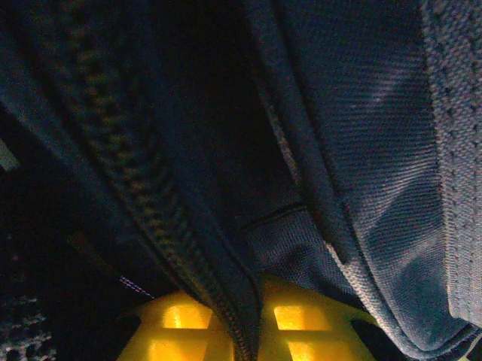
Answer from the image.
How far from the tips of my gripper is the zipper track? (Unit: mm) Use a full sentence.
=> The straight-line distance between the gripper tips and the zipper track is 52 mm.
